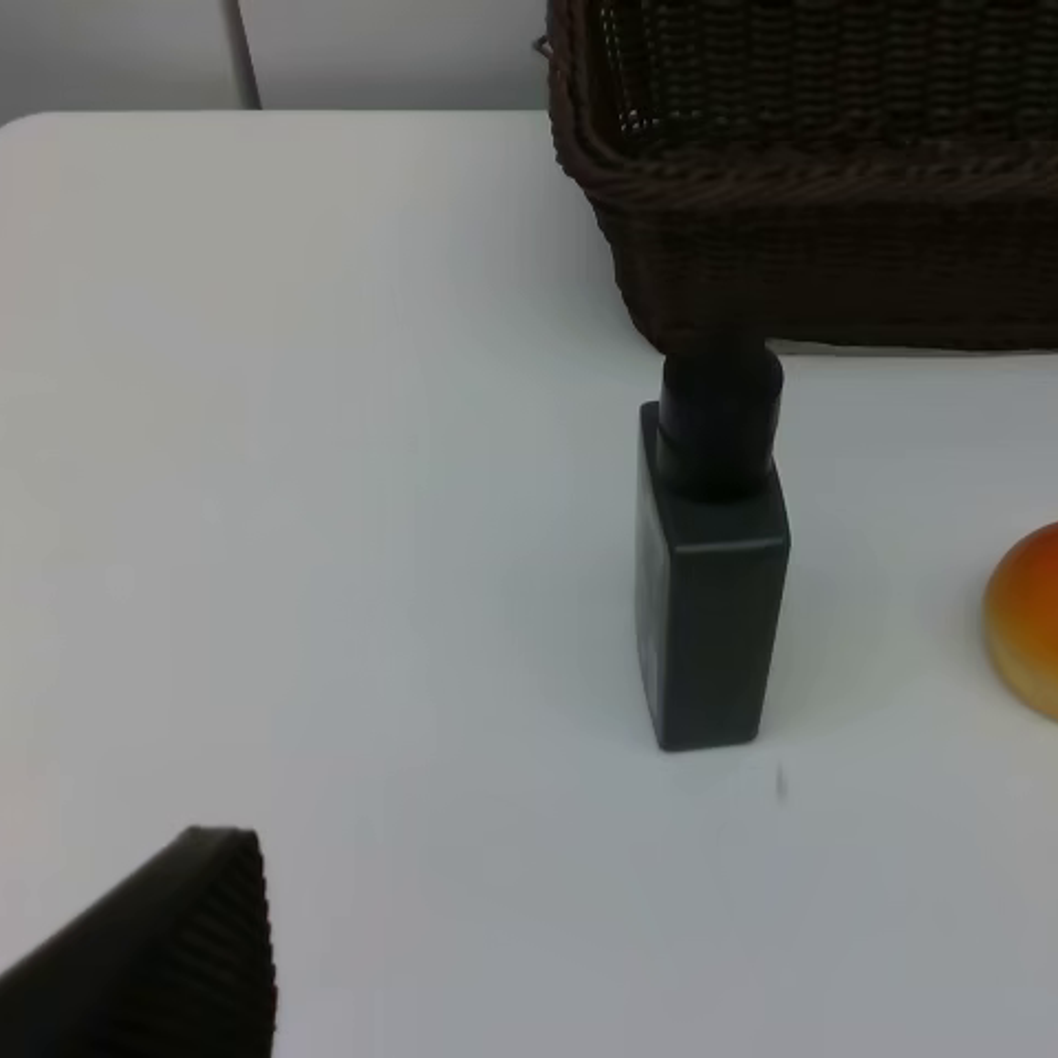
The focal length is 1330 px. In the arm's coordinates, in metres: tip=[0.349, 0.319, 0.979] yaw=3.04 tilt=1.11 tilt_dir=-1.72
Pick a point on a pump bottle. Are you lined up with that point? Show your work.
Pump bottle: pixel (713, 598)
Where the gripper would land, going straight down: below the picture
Error right in the picture ≈ 0.034 m
Error up in the picture ≈ 0.162 m
Picture right, in the arm's axes = (cos(yaw), sin(yaw)) = (cos(3.04), sin(3.04)) = (-0.995, 0.101)
Picture up, in the arm's axes = (-sin(yaw), cos(yaw)) = (-0.101, -0.995)
Move = error right × picture right + error up × picture up = 0.034 × (-0.995, 0.101) + 0.162 × (-0.101, -0.995) = (-0.050, -0.158) m
Target = tip + move = (0.349, 0.319) + (-0.050, -0.158) = (0.299, 0.161) m
Length of the move = √((-0.050)² + (-0.158)²) = 0.166 m
Lined up (within 0.02 m)? 0.166 ≥ 0.02, so no
